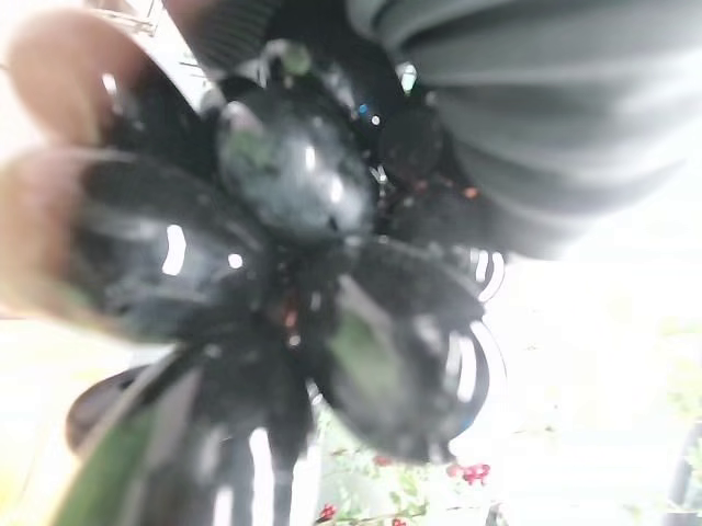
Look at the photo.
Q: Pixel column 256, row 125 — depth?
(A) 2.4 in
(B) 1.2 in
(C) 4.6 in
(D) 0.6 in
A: (A)
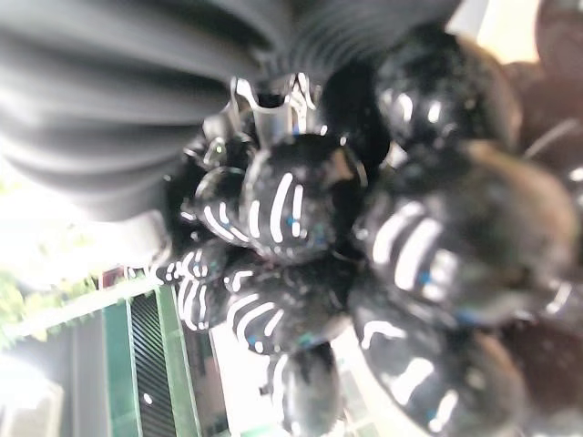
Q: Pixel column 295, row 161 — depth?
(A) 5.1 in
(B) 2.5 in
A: (B)
